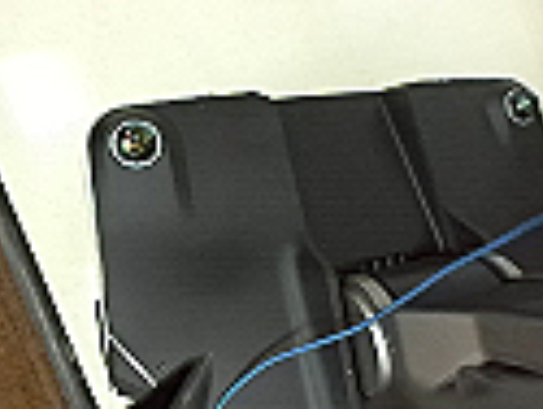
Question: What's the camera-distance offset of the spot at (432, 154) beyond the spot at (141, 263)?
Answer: 130 mm

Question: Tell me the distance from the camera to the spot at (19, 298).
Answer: 611 mm

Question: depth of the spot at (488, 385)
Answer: 240 mm

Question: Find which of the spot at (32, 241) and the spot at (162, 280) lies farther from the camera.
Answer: the spot at (32, 241)

